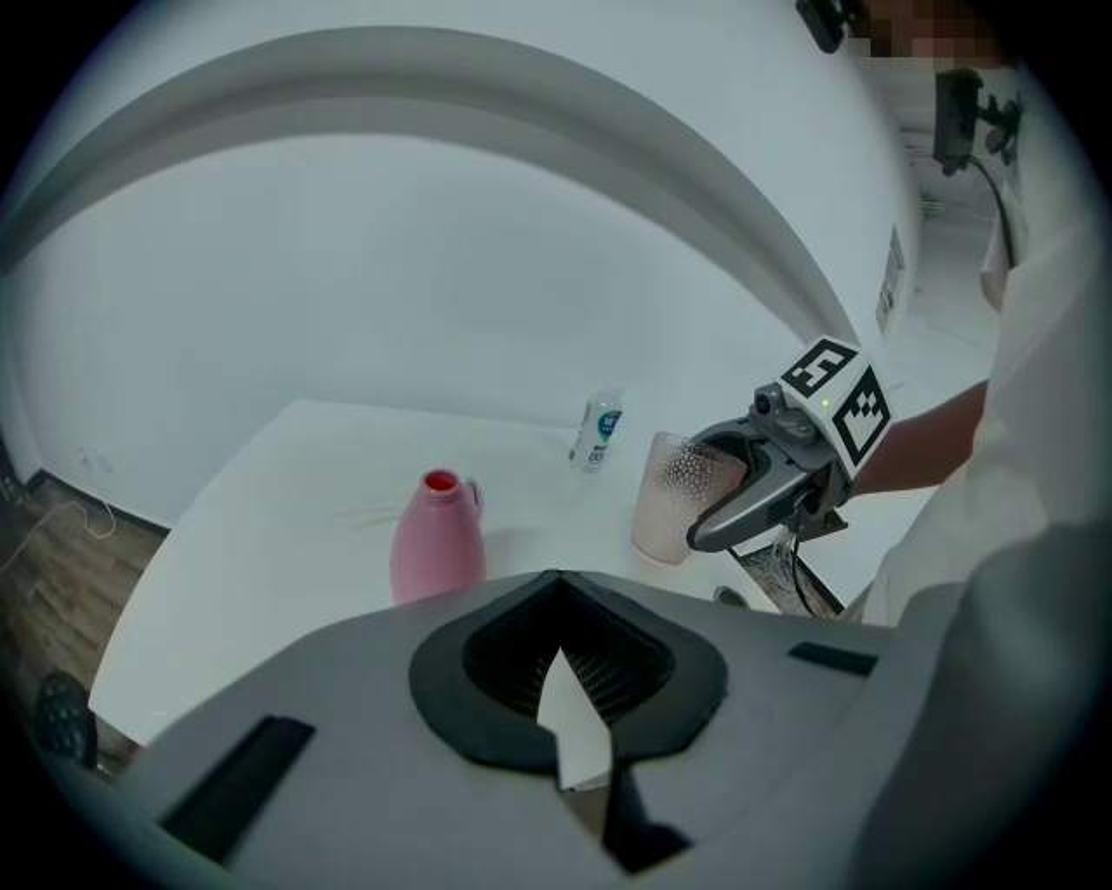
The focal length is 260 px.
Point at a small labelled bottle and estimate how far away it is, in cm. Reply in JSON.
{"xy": [603, 409], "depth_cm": 45.7}
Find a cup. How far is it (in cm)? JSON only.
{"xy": [688, 473], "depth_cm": 17.4}
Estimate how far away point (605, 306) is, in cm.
57.7
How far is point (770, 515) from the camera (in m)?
0.15
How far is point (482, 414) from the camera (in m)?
0.62
